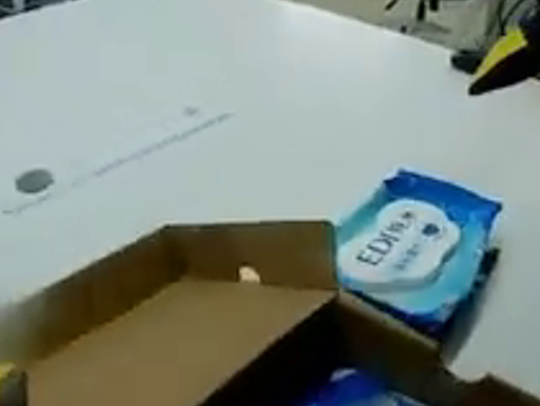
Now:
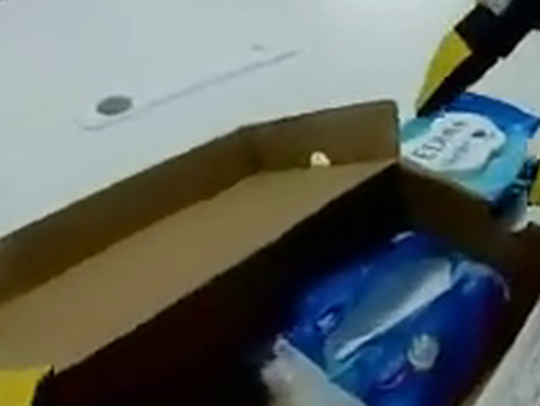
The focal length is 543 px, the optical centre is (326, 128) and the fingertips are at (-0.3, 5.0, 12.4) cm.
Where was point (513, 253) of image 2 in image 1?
[466, 401]
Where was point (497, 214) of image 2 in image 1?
[449, 333]
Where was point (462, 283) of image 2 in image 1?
out of view
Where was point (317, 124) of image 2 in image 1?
[246, 236]
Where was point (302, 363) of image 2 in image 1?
out of view
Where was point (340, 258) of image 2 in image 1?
out of view
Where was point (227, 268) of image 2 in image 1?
out of view
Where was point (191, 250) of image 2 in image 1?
[110, 399]
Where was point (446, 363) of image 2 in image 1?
out of view
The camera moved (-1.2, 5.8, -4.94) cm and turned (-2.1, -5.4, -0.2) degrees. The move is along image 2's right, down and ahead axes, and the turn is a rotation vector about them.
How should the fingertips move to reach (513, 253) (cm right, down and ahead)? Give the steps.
In image 1: (466, 401)
Lens distortion: too large to triangulate
Depth ≈ 29.3 cm
Right of the camera ≈ 10.7 cm
Down from the camera ≈ 7.1 cm
Offset = (right, down, depth) − fingertips = (10.7, 7.1, 29.3) − (-0.3, 5.0, 12.4) = (11.0, 2.1, 16.9) cm
Would closing now pinch that exact spot? no
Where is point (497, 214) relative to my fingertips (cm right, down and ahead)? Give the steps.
In image 1: (449, 333)
Lens distortion: too large to triangulate
Depth ≈ 29.6 cm
Right of the camera ≈ 9.8 cm
Down from the camera ≈ 4.9 cm
Offset = (right, down, depth) − fingertips = (9.8, 4.9, 29.6) − (-0.3, 5.0, 12.4) = (10.1, -0.1, 17.2) cm
Would closing now pinch that exact spot? no
